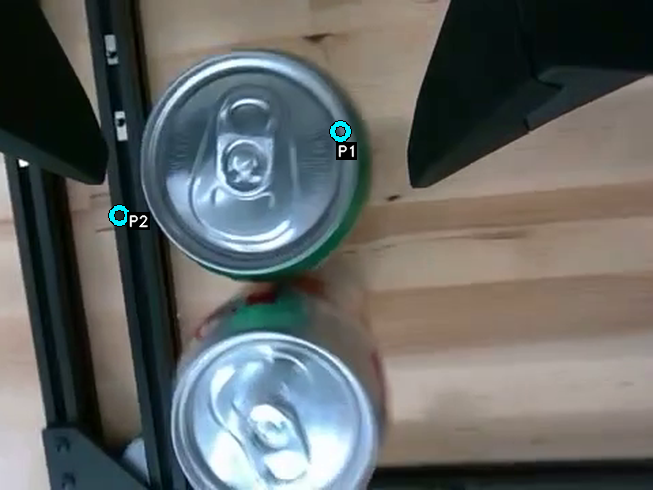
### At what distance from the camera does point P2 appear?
roughly 217 mm

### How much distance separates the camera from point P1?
roughly 104 mm

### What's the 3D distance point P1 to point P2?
roughly 157 mm

